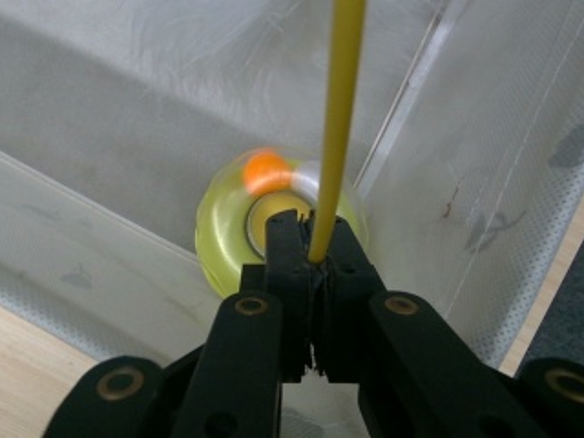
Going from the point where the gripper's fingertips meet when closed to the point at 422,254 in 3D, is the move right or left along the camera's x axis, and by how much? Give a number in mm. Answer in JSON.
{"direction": "right", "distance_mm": 48}

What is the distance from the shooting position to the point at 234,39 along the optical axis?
278mm

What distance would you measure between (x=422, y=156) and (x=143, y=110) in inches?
7.47

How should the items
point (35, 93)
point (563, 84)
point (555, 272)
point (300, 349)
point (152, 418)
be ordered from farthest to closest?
point (555, 272)
point (35, 93)
point (563, 84)
point (300, 349)
point (152, 418)

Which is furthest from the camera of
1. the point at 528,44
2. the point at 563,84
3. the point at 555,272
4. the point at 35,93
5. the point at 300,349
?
the point at 555,272

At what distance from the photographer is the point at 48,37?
271 millimetres

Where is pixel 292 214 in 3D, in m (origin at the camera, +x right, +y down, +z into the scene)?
(0.000, -0.002, 0.132)

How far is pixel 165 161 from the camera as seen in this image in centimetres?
27.6

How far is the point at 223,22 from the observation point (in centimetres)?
27.7

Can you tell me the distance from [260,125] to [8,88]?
0.182 metres

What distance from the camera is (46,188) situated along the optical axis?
10.55 inches

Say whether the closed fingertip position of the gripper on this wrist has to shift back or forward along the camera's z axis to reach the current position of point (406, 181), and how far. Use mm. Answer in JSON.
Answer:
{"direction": "forward", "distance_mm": 104}

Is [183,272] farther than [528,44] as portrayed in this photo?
Yes

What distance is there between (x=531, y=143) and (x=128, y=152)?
0.802 feet

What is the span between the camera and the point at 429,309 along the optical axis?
74 mm

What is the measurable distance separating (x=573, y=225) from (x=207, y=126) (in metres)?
0.270

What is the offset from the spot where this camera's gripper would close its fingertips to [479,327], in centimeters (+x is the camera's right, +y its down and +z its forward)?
(4.4, 2.0, -1.3)

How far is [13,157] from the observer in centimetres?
26.9

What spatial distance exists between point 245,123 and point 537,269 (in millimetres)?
221

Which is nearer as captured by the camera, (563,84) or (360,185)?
(563,84)

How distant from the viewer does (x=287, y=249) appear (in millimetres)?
95

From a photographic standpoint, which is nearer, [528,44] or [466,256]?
[466,256]

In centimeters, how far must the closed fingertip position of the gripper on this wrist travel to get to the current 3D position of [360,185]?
17.7

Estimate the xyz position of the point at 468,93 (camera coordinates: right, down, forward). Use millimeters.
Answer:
(79, -57, 184)

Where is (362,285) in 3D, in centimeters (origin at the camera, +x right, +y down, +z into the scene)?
(1.4, 1.3, 8.1)

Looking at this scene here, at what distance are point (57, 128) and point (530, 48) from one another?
0.923ft

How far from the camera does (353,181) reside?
0.282 m
